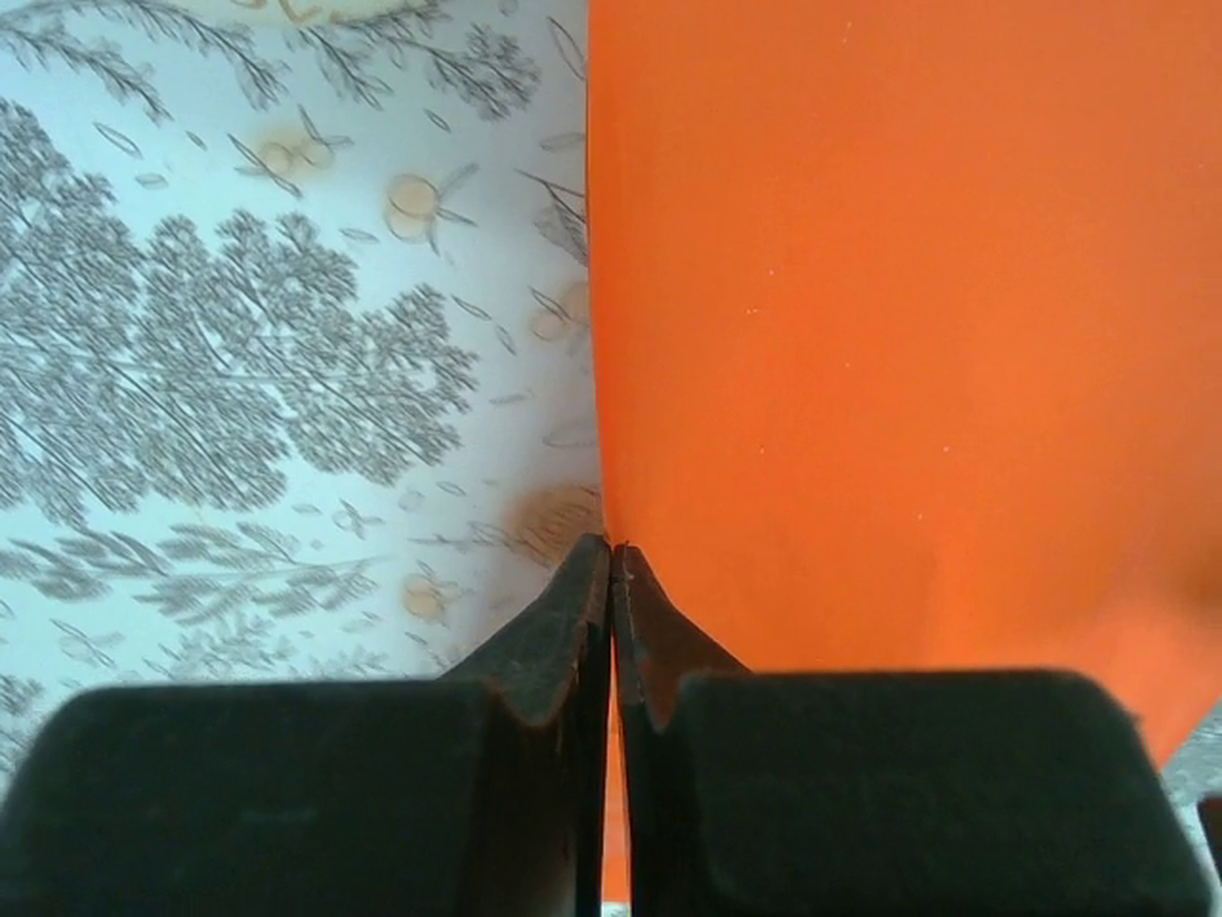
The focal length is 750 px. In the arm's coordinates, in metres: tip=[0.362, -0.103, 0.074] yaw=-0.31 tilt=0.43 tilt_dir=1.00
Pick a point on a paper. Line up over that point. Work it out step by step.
Paper: pixel (879, 325)
Going straight down, the gripper lands at: (584, 427)
Offset right in the image ≈ 0.077 m
Offset up in the image ≈ 0.027 m
Image right, in the arm's axes = (cos(yaw), sin(yaw)) = (cos(-0.31), sin(-0.31)) = (0.952, -0.305)
Image up, in the arm's axes = (-sin(yaw), cos(yaw)) = (0.305, 0.952)
Move = offset right × image right + offset up × image up = 0.077 × (0.952, -0.305) + 0.027 × (0.305, 0.952) = (0.082, 0.002) m
Goal = tip + move = (0.362, -0.103) + (0.082, 0.002) = (0.444, -0.101) m
Distance to move = √(0.082² + 0.002²) = 0.082 m
Already lined up (within 0.02 m)? 0.082 ≥ 0.02, so no
